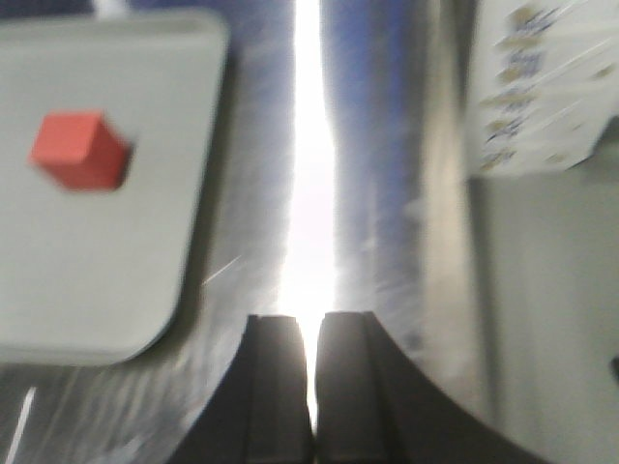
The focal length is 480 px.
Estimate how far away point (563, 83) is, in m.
0.880
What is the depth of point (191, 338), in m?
0.262
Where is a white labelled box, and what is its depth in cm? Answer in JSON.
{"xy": [543, 87], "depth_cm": 87.7}
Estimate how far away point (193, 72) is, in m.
0.341
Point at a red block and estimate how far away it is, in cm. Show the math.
Location: (79, 151)
Edge pixels: (80, 112), (80, 190)
Size in the image = 190 - 112 = 78 px
Physical size: about 4.9 cm
Depth = focal length * physical size / size in the image = 480 * 4.9 / 78 = 30.2 cm
